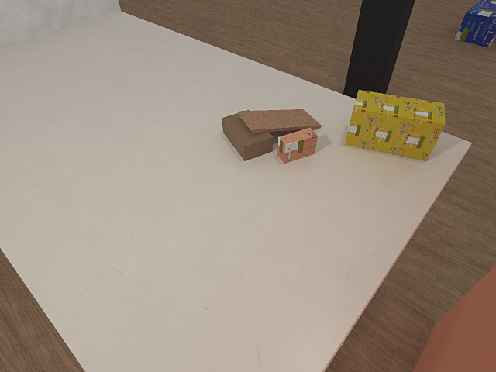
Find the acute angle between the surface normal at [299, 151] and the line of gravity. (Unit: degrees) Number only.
90
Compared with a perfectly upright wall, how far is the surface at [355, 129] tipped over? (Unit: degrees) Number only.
0
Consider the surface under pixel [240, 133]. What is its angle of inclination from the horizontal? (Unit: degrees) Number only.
1
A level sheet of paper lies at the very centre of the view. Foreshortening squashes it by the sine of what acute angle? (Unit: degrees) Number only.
46
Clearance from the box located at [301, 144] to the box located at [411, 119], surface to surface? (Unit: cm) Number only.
8.2
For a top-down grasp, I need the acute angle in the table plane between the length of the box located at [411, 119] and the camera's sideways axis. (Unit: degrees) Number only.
21
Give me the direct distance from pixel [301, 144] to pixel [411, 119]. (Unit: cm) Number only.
23.1
